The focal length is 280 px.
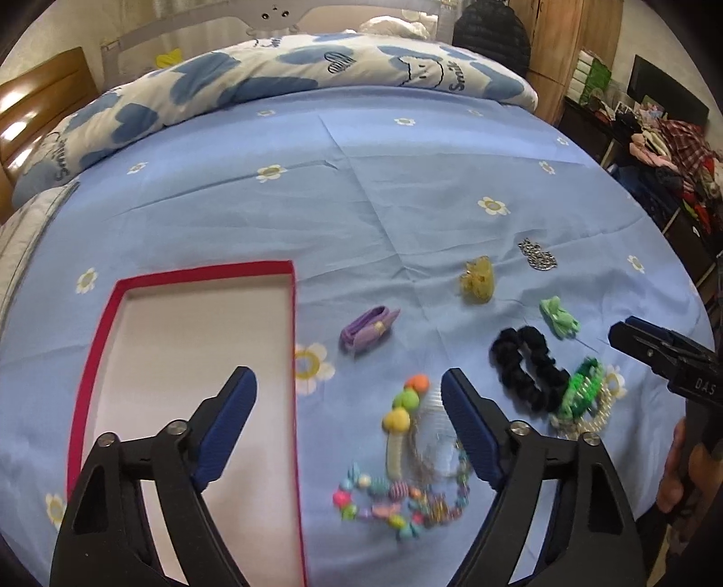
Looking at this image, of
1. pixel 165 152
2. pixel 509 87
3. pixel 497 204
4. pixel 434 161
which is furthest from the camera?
pixel 509 87

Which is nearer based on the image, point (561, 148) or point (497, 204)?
point (497, 204)

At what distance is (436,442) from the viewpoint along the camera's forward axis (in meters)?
0.18

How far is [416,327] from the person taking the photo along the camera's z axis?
0.24 meters

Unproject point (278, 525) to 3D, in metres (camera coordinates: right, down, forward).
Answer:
(-0.048, 0.156, 0.138)

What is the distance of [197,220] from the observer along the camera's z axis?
0.32m

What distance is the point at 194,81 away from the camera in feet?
1.62

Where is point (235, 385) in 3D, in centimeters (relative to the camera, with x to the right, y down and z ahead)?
(-4.3, 3.4, 9.6)

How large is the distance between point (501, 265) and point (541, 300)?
0.06 metres

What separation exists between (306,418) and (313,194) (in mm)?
271

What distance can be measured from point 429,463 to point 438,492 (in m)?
0.02

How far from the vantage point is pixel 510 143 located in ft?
1.70

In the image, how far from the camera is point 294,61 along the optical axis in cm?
54.7

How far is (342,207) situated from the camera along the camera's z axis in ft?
1.08

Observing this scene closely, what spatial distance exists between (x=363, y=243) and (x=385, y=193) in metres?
0.10

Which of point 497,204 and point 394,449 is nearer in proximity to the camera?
point 394,449

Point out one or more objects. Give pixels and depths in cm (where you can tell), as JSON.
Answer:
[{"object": "blue-and-white quilt", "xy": [294, 68], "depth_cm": 55.1}, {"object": "pom-pom hair clip", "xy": [400, 413], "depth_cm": 18.2}, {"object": "colourful bead bracelet", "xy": [384, 501]}, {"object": "shallow red box", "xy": [289, 316]}, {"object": "purple hair tie", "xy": [368, 332]}]

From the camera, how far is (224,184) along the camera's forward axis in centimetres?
36.3
